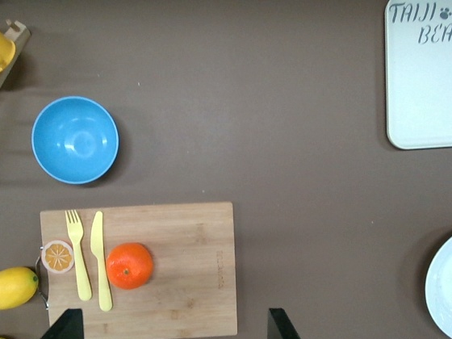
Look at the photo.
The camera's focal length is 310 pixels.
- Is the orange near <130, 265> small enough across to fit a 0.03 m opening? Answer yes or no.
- No
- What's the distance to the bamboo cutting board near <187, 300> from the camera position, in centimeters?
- About 55 cm
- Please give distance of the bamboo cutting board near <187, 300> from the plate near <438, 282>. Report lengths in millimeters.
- About 445 mm
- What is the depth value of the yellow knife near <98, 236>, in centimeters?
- About 53 cm
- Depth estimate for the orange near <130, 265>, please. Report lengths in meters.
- About 0.48 m
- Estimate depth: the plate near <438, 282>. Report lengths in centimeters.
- About 55 cm
